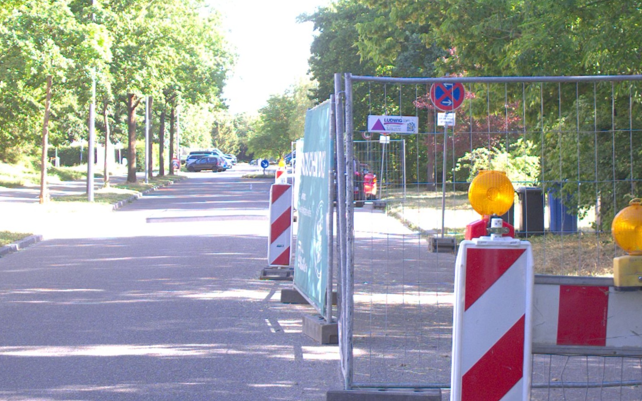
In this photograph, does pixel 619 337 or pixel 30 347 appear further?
pixel 30 347

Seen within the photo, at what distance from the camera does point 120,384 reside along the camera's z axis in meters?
10.5

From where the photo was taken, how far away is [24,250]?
86.1 feet

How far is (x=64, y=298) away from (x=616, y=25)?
266 inches

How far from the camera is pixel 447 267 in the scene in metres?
22.0

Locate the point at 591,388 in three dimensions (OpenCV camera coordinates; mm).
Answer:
(1839, 1271, 10629)

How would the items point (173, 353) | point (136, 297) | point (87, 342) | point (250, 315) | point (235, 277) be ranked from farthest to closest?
point (235, 277), point (136, 297), point (250, 315), point (87, 342), point (173, 353)

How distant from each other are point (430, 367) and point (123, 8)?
34.8 metres

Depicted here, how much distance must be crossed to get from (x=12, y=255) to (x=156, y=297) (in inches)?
342

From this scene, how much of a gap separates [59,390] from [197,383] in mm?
939

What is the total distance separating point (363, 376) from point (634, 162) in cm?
959

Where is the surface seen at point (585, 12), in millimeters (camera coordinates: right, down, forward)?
(2574, -1821, 15136)

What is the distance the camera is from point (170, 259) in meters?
22.9

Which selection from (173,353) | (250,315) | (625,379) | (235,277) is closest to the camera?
(625,379)

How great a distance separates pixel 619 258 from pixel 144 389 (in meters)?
11.4

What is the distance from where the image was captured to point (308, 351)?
12.2m

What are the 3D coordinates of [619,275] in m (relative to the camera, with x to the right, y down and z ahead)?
(3.47, 0.87, 18.18)

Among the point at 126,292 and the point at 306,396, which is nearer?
the point at 306,396

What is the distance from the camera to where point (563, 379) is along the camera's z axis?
36.4 ft

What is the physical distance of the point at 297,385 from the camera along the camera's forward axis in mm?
10407

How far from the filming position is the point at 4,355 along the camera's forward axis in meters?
12.1

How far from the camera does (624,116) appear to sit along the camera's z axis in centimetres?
2052

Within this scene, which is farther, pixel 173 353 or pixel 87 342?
pixel 87 342
